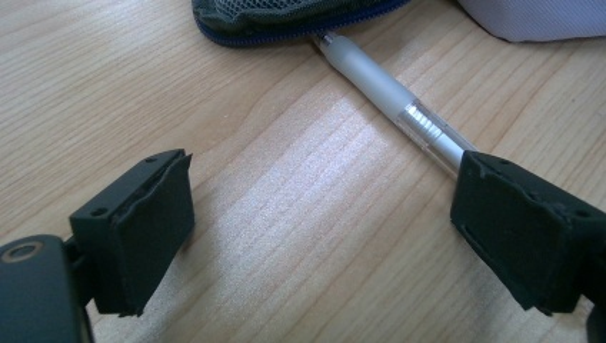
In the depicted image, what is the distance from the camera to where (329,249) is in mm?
96

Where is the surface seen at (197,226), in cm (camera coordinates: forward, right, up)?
(9.9, -3.4, -1.7)

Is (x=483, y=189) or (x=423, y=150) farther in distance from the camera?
(x=423, y=150)

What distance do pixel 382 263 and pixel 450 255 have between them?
0.071 feet

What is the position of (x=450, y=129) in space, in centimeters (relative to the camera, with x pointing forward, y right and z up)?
(10.3, 4.9, 1.4)

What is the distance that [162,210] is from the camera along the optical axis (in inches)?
2.94

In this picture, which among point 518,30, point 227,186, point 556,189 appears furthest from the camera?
point 518,30

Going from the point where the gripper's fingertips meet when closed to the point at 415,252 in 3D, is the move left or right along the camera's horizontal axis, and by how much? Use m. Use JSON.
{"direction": "right", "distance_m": 0.025}

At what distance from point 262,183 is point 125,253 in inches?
1.96

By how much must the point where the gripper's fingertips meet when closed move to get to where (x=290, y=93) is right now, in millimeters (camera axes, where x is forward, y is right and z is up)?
(7, -14, 38)

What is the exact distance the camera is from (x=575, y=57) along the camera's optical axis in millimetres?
130

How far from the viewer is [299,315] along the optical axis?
0.089m

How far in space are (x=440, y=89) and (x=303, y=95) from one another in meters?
0.054

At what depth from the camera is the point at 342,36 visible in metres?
0.121

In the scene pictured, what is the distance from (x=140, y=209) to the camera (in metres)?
0.066

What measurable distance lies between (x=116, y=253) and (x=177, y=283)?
0.115ft

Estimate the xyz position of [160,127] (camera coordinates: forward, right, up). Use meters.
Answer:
(0.113, -0.052, 0.016)

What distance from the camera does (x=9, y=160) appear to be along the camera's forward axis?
10.7cm

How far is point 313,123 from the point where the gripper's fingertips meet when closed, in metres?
0.026

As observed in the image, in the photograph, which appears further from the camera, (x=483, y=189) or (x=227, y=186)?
(x=227, y=186)

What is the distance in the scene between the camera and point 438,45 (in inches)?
5.19

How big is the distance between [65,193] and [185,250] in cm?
4.7

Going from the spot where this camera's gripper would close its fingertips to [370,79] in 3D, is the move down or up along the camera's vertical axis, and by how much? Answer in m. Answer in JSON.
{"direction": "up", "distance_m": 0.041}

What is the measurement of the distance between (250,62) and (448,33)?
0.087 m

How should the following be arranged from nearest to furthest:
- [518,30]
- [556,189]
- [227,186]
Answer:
[556,189] < [227,186] < [518,30]

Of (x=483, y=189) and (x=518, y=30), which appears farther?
(x=518, y=30)

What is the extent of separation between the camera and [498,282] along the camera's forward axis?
3.65 inches
